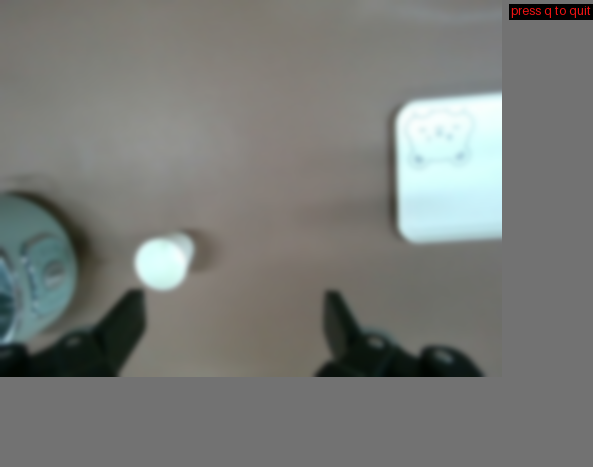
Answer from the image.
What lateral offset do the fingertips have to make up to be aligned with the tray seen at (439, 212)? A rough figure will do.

Right: 31 cm.

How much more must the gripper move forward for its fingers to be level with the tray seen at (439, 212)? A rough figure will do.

32 cm.

